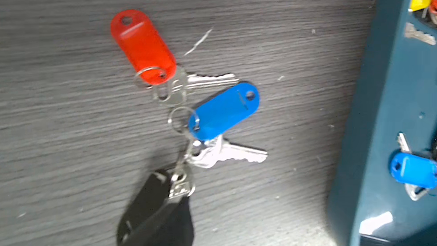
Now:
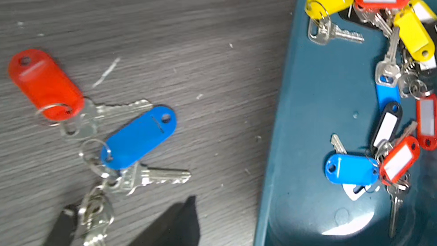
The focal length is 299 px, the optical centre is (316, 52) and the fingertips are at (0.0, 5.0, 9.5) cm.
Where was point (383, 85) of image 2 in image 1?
out of view
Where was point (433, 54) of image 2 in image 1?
out of view
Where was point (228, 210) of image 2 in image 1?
[298, 195]
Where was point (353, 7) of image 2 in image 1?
[428, 9]
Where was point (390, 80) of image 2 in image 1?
out of view
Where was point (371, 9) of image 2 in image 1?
out of view
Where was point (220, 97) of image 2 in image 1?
[299, 81]
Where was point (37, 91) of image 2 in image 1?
[134, 52]
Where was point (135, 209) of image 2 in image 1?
[214, 182]
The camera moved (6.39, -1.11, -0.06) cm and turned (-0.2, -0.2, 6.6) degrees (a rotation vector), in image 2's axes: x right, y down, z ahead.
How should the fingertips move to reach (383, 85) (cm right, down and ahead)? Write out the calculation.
Same point in image 1: out of view, so can't triangulate
Depth by eye: about 26.9 cm
Right of the camera: about 6.1 cm
Down from the camera: about 2.8 cm
From the fingertips = (right, down, depth) - fingertips = (6.1, 2.8, 26.9) - (0.0, 5.0, 9.5) = (6.1, -2.2, 17.4) cm
Between the fingers? no
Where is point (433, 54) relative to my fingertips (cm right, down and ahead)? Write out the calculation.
Same point in image 1: out of view, so can't triangulate
Depth by eye: about 27.6 cm
Right of the camera = (x - centre x) * depth / focal length = (433 - 316) * 27.6 / 299 = 10.8 cm
Down from the camera = (y - centre y) * depth / focal length = (54 - 52) * 27.6 / 299 = 0.2 cm
From the fingertips = (right, down, depth) - fingertips = (10.8, 0.2, 27.6) - (0.0, 5.0, 9.5) = (10.8, -4.8, 18.1) cm
Between the fingers? no
